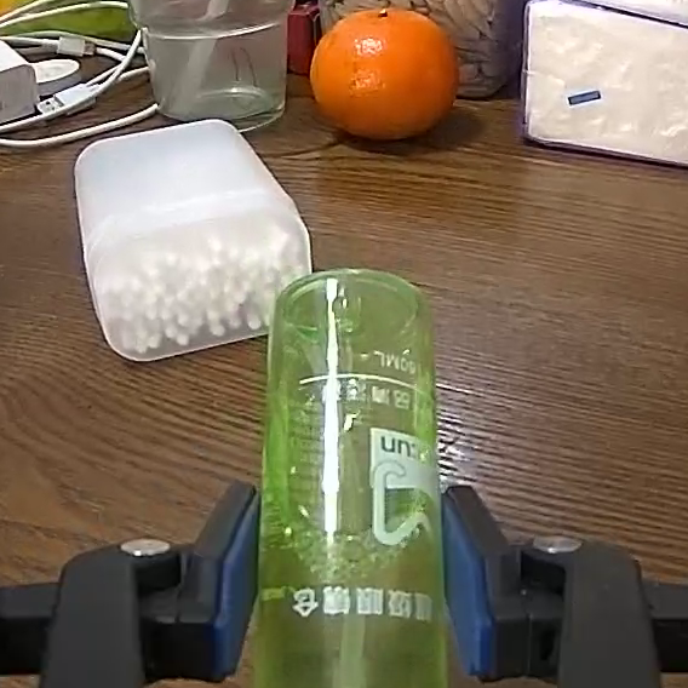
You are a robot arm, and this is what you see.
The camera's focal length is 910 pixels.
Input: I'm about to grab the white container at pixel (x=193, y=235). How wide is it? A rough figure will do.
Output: roughly 6 cm
